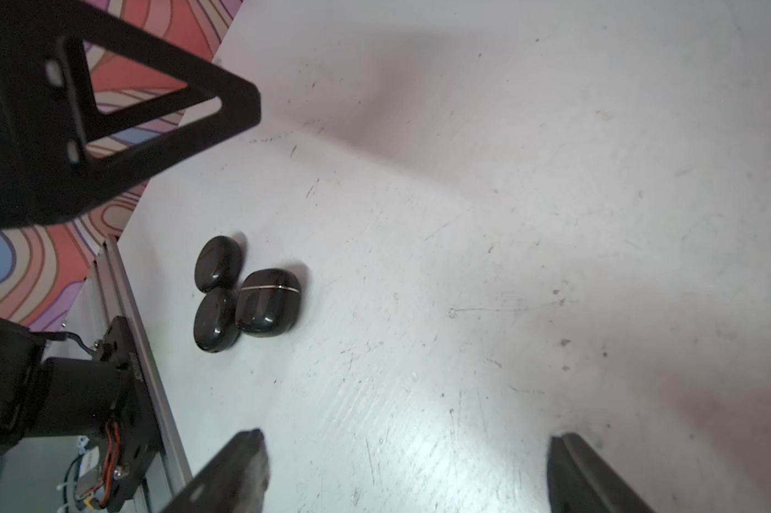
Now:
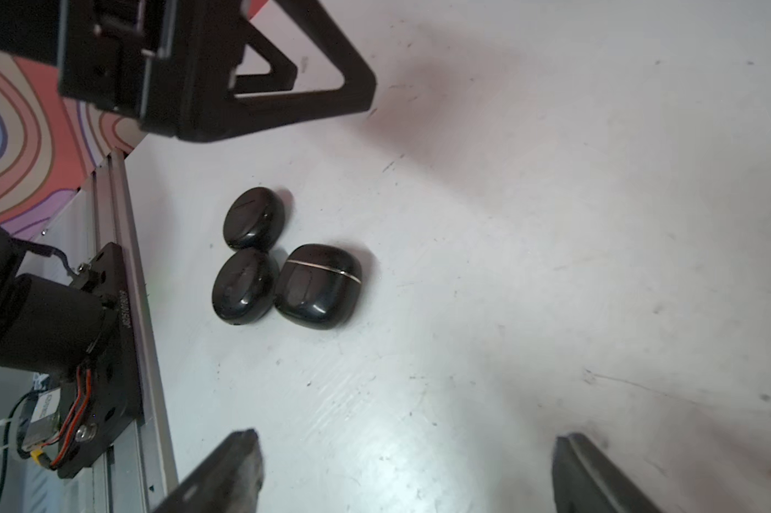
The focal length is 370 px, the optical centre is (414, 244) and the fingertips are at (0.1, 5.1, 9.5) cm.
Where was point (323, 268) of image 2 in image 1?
[266, 287]
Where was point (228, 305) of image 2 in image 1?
[207, 338]
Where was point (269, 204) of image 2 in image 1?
[225, 248]
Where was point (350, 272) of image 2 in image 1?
[286, 284]
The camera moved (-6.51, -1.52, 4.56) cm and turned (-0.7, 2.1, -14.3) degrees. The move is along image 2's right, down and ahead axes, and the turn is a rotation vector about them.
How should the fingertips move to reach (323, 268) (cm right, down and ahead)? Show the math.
Match in image 1: (266, 287)
Lens distortion: small
Without the rotation = (266, 287) rotated by (0.7, -2.1, 14.3) degrees = (245, 243)
Shift in x = 245 - 323 = -78 px
Pixels from centre = 245 - 414 = -169 px
Depth = (focal length × move right - pixels from centre × move ahead) / shift = (370 × (-6.51) - (-169) × 4.56) / (-78) = (-2408.7 - (-770.64)) / (-78) = -1638.06 / (-78) = 21.0 cm
Right of the camera = (x - centre x) × depth / focal length = (323 - 414) × 21.0 / 370 = -5.2 cm
Down from the camera = (y - centre y) × depth / focal length = (268 - 244) × 21.0 / 370 = 1.4 cm
From the fingertips = (right, down, depth) - fingertips = (-5.2, 1.4, 21.0) - (0.1, 5.1, 9.5) = (-5.3, -3.7, 11.5) cm
Is that point where the fingertips would close? no
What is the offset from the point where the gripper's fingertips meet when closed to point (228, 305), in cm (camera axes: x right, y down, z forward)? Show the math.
Match in image 1: (207, 338)
Lens distortion: small
Without the rotation = (207, 338) rotated by (0.7, -2.1, 14.3) degrees = (173, 279)
Shift in x = 173 - 228 = -55 px
Pixels from centre = 173 - 414 = -241 px
Depth = (focal length × move right - pixels from centre × move ahead) / shift = (370 × (-6.51) - (-241) × 4.56) / (-55) = (-2408.7 - (-1098.96)) / (-55) = -1309.74 / (-55) = 23.8 cm
Right of the camera ≈ -11.9 cm
Down from the camera ≈ 3.7 cm
From the fingertips = (right, down, depth) - fingertips = (-11.9, 3.7, 23.8) - (0.1, 5.1, 9.5) = (-12.0, -1.4, 14.3) cm
Is that point where the fingertips would close? no
